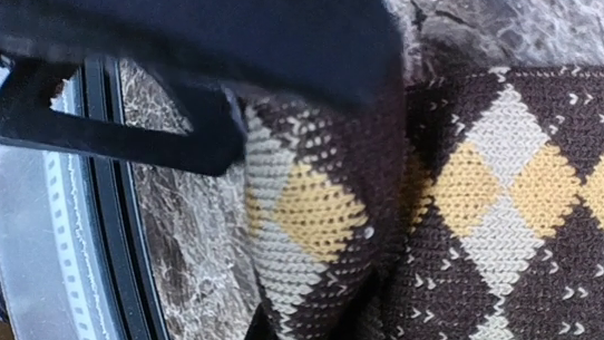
1. Lateral offset direction of the fabric at (497, 192) relative to the TCP: left or right? Tell me briefly.
For alignment with the fabric at (497, 192), the direction of travel is right.
